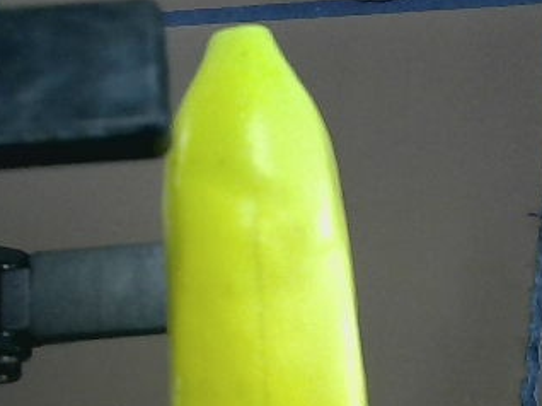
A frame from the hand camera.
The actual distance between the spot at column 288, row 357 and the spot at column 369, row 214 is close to 31.8 centimetres.
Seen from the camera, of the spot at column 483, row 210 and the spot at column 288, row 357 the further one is the spot at column 483, row 210.
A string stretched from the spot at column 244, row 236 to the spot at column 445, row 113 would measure 31.6 centimetres.
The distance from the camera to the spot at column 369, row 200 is 43.4 centimetres.
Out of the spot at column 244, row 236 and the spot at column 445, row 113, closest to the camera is the spot at column 244, row 236.
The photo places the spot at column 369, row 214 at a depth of 43.3 centimetres.
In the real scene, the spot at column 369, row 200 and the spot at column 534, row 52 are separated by 11.0 centimetres, point to point.
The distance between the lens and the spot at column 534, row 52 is 40.8 centimetres.
